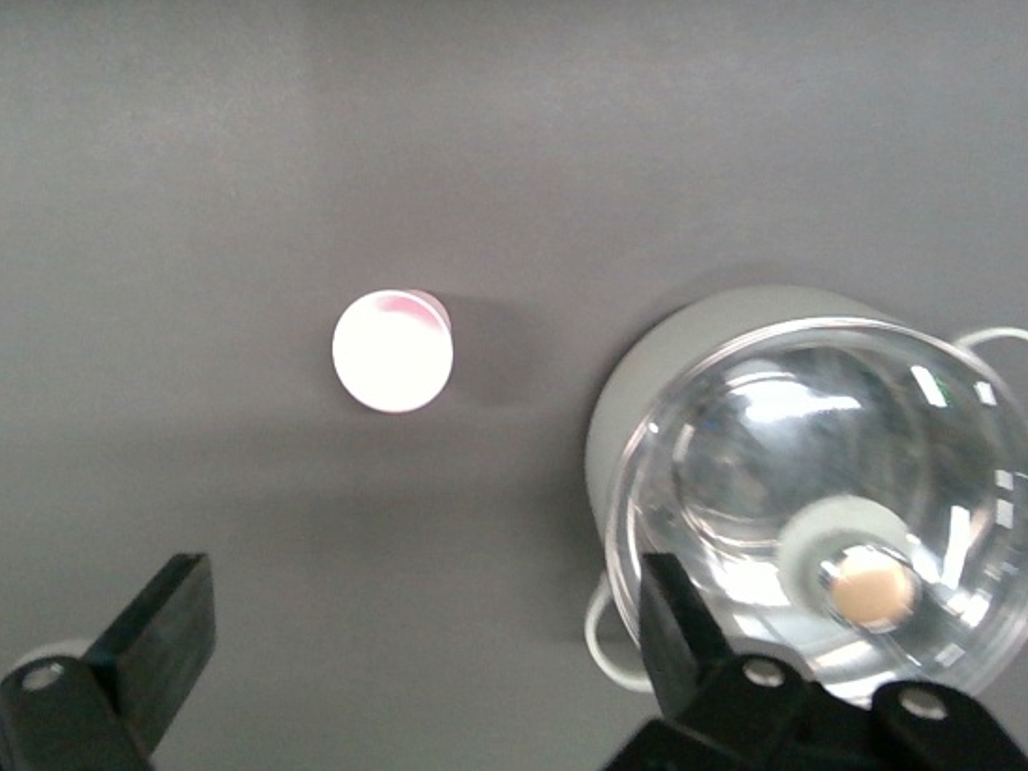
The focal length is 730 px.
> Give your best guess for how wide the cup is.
7.8 cm
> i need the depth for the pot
40.8 cm
